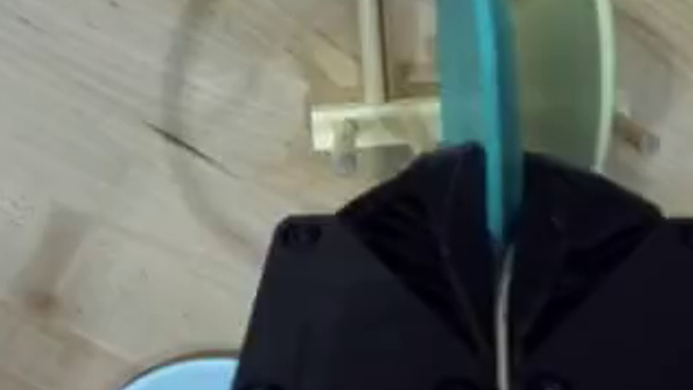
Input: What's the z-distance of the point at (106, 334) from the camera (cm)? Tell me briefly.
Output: Along the camera's viewing axis, the point at (106, 334) is 35.3 centimetres out.
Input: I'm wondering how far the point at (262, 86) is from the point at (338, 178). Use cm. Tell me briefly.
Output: Between the point at (338, 178) and the point at (262, 86), the distance is 4.8 centimetres.
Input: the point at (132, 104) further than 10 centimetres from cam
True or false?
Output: True.
